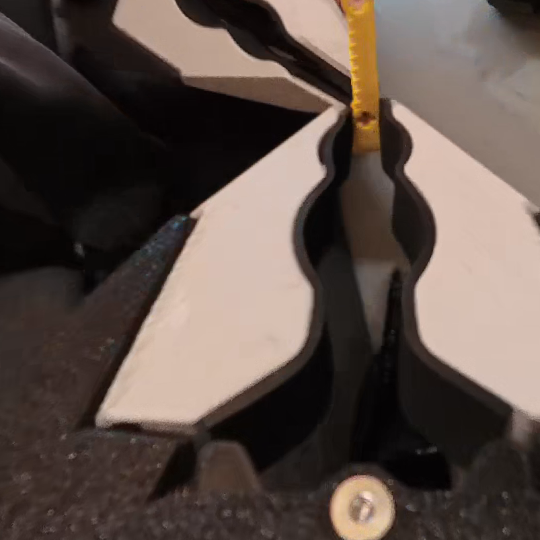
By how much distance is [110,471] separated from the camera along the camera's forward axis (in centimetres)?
6.8

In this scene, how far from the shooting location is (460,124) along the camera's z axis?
0.200 meters

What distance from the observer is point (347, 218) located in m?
0.234

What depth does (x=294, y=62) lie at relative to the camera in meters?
0.158

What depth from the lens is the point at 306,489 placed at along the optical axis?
0.188 metres

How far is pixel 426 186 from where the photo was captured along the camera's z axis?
9.6 centimetres

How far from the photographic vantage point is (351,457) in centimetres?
18.3

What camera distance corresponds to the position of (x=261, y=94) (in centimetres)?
16.8

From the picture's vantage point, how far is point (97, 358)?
7.9 centimetres
